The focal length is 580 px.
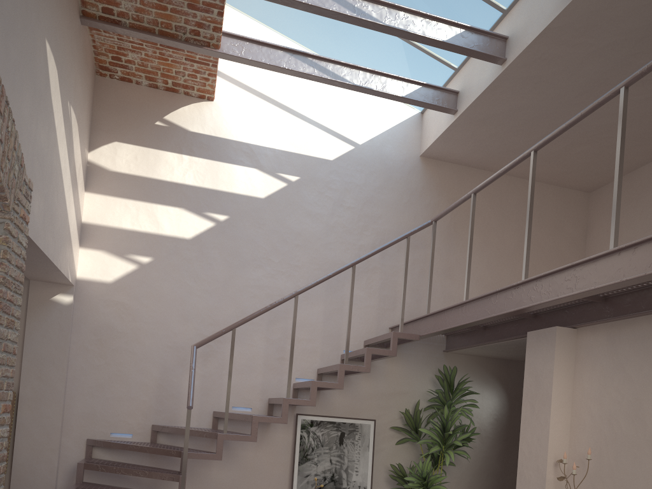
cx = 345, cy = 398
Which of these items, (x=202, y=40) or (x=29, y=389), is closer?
(x=202, y=40)

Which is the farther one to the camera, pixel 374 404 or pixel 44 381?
pixel 374 404

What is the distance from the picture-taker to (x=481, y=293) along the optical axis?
6.91 m

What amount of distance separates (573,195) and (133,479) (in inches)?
245

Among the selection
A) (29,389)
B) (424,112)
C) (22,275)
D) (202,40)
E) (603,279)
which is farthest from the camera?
(424,112)

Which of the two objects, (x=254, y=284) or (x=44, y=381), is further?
(x=254, y=284)

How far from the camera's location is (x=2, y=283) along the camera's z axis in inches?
135

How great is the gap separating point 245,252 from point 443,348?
2495 millimetres

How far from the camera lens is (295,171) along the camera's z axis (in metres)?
6.29

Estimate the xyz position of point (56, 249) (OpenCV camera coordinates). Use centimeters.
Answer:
(-237, -122, 475)

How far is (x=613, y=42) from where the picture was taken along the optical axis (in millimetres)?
4500

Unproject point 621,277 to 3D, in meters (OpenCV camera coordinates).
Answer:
(1.50, -0.66, 3.14)

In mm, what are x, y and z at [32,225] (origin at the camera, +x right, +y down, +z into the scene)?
(-2156, -1197, 3978)

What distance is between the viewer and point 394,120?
6.61m

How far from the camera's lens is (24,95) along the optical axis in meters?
3.55

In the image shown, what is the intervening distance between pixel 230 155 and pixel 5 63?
309cm

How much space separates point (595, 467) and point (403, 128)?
14.8ft

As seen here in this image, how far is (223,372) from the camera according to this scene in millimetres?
6064

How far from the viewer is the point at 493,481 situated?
694cm

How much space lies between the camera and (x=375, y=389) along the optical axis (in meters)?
6.53

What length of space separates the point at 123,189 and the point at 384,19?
296 centimetres

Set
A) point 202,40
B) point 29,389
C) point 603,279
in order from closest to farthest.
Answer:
point 603,279 → point 202,40 → point 29,389

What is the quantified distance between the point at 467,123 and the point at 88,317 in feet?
14.1
